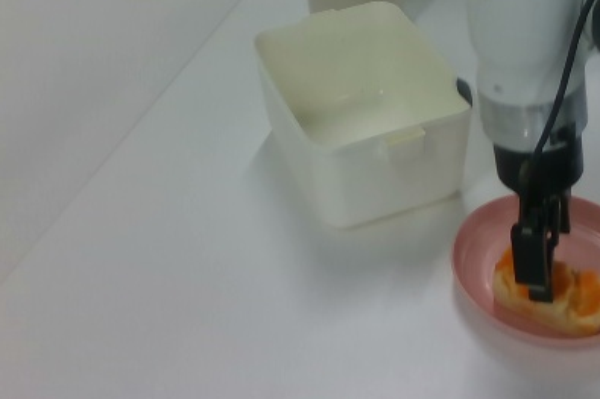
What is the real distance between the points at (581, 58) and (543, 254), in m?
0.171
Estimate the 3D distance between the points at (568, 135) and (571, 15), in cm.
10.1
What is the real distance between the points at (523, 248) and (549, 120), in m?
0.120
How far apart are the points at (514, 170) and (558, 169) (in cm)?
3.6
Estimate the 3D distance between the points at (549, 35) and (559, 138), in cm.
9.9
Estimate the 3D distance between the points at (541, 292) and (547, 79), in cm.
21.9
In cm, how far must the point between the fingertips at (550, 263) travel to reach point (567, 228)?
4.4
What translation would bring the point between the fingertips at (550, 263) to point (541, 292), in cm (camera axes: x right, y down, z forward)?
-2.1, 1.5, -5.4
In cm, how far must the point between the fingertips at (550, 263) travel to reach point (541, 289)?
6.1
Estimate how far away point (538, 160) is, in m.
0.762
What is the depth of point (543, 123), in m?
0.733
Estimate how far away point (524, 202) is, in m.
0.794
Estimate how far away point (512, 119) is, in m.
0.738
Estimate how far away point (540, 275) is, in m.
0.788
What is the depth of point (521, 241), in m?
0.779
